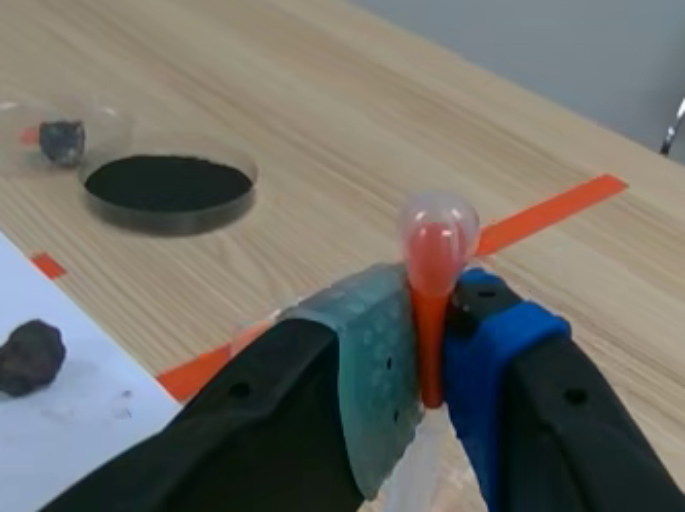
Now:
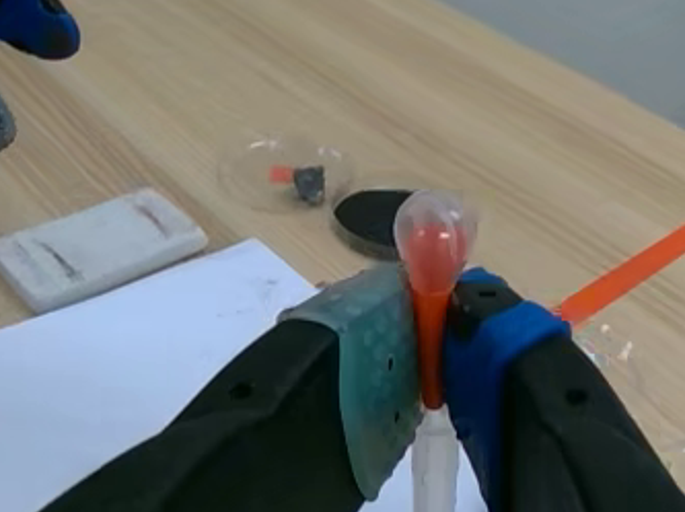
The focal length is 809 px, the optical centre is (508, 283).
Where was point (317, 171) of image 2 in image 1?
[71, 126]
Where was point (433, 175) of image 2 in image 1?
[233, 140]
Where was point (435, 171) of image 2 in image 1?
[238, 136]
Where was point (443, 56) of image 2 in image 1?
[288, 28]
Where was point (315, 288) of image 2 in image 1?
[28, 261]
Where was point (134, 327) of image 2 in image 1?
out of view
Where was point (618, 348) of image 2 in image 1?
hidden
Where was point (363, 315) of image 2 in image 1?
on the gripper
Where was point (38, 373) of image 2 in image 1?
out of view
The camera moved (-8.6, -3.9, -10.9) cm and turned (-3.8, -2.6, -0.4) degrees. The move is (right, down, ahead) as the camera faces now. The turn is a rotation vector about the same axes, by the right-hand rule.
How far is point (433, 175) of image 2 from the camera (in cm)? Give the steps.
Match in image 1: (233, 140)
Lens distortion: small
Without the rotation = (233, 140) rotated by (3.8, 2.6, 0.4) degrees = (271, 85)
Shift in x = 271 - 433 = -162 px
Pixels from centre = 271 - 508 = -237 px
Depth = (focal length * move right - pixels from centre * move ahead) / shift = (809 * (-8.6) - (-237) * (-10.9)) / (-162) = (-6957.4 - 2583.3) / (-162) = -9540.7 / (-162) = 58.9 cm
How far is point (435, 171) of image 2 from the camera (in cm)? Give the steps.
Match in image 1: (238, 136)
Lens distortion: small
Without the rotation = (238, 136) rotated by (3.8, 2.6, 0.4) degrees = (276, 81)
Shift in x = 276 - 435 = -159 px
Pixels from centre = 276 - 508 = -232 px
Depth = (focal length * move right - pixels from centre * move ahead) / shift = (809 * (-8.6) - (-232) * (-10.9)) / (-159) = (-6957.4 - 2528.8) / (-159) = -9486.2 / (-159) = 59.7 cm
